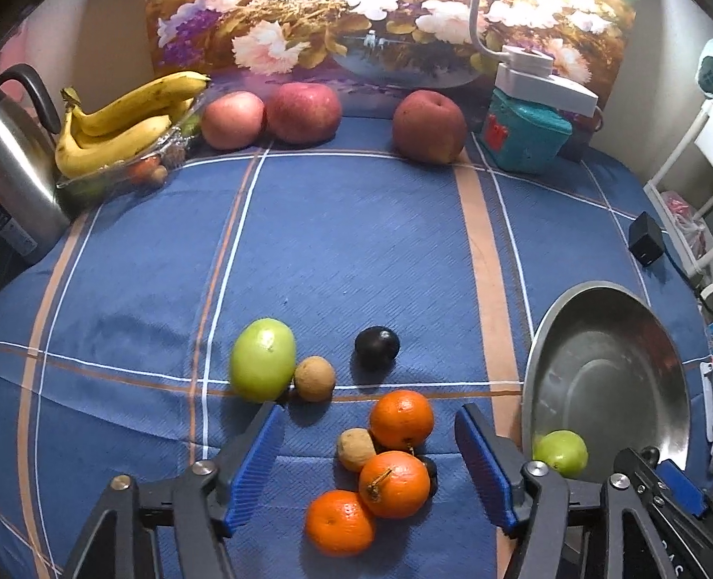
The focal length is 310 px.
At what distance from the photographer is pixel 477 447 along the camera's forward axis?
82 millimetres

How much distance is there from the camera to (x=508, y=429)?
0.562 ft

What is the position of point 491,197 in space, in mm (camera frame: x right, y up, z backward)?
(131, 94, -273)

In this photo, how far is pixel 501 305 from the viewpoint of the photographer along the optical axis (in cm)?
21.7

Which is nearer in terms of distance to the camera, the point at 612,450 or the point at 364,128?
the point at 612,450

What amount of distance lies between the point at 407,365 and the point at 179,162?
30.7 centimetres

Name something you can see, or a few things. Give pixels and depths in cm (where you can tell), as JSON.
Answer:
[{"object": "teal box", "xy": [526, 134], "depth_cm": 25.3}, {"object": "bowl", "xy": [606, 373], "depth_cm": 19.3}, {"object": "steel kettle", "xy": [8, 174]}, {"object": "brown fruit", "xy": [314, 378], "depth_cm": 16.5}, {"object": "green fruit", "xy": [262, 358], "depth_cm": 15.6}, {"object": "dark plum", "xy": [377, 347], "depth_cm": 17.8}]

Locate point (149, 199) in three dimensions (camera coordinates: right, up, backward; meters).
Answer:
(-0.216, 0.101, -0.258)

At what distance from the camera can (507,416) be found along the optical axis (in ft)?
0.576

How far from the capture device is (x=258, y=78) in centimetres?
28.4

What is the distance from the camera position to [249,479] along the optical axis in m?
0.067

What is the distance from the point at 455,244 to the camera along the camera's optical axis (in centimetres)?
24.1

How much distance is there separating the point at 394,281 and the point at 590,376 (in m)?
0.184

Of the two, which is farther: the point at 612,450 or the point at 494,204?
the point at 494,204

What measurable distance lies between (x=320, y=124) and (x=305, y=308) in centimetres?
18.8

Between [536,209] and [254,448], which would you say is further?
[536,209]

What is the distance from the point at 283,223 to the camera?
0.242m

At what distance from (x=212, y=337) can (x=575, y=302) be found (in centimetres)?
26.8
